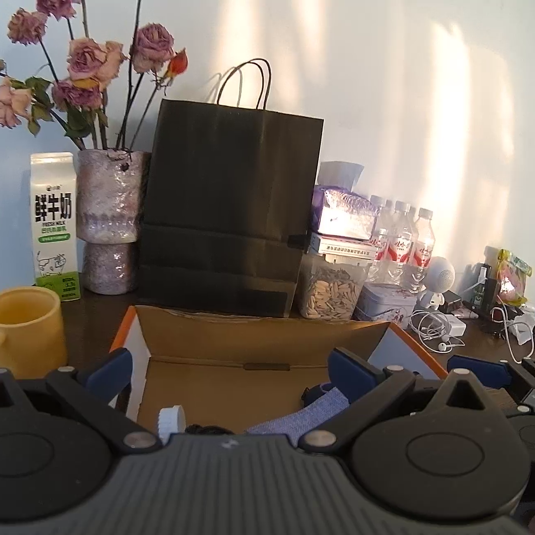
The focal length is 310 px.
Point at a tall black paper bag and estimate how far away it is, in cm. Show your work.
Location: (229, 214)
Edge pixels: (144, 200), (310, 221)
Size in the image = sqrt((310 - 144)**2 + (221 - 200)**2) = 167 px
True size ~ 25.5 cm
Depth = focal length * true size / size in the image = 310 * 25.5 / 167 = 47.3 cm
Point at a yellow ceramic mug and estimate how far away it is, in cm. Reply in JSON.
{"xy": [23, 325], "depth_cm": 23.9}
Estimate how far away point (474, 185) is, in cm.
55.3
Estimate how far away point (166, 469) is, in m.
0.049
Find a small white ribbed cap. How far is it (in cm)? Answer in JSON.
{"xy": [170, 418], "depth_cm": 22.2}
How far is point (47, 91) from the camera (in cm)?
38.4
